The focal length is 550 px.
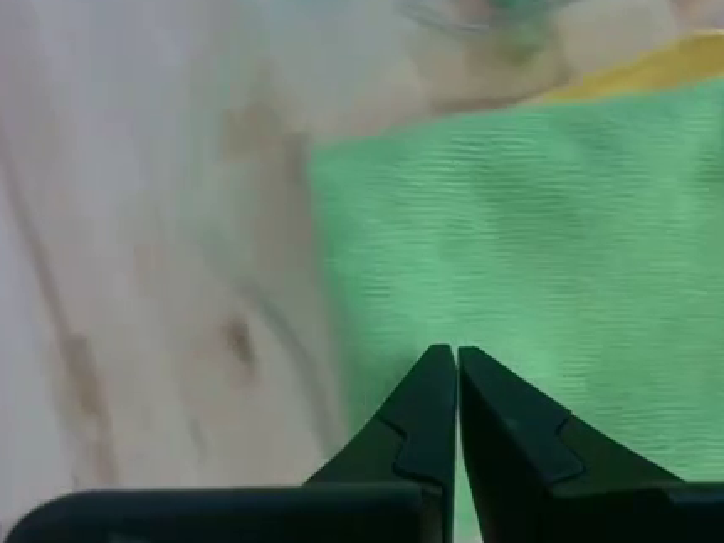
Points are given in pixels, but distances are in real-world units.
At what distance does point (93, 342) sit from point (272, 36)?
0.135 m

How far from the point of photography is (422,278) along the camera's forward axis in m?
0.130

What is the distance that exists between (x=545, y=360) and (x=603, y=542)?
89 mm

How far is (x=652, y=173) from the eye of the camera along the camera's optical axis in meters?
0.124

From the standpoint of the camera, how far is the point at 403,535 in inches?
1.36

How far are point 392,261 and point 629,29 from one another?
126 mm

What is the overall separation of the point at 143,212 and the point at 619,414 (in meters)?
0.179

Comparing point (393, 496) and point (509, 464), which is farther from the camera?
point (509, 464)

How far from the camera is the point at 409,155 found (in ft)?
0.425

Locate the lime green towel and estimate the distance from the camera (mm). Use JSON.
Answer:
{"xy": [387, 295], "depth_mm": 131}

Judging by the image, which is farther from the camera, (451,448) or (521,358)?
(521,358)

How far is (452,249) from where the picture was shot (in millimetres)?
129

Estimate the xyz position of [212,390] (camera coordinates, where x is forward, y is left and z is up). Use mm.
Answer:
(214, 56, -45)

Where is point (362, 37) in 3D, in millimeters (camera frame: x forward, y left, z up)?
(197, 0, 83)

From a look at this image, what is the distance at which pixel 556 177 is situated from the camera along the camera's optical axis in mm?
125

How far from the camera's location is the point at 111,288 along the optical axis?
0.220m

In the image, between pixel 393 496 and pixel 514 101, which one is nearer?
pixel 393 496

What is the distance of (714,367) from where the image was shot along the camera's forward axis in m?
0.127
